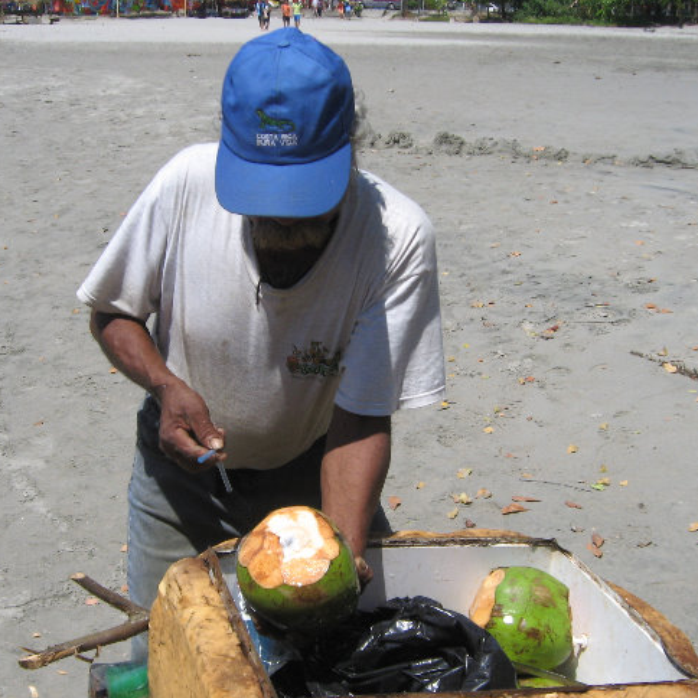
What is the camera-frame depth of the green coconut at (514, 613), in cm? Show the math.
Edges: (516, 566), (516, 668)
Real size parallel to the image plane: about 19.9 cm
Apparent size = 668 - 566 = 102 px
Focal length: about 1040 px
Depth = focal length * real size / apparent size = 1040 * 19.9 / 102 = 202.9 cm
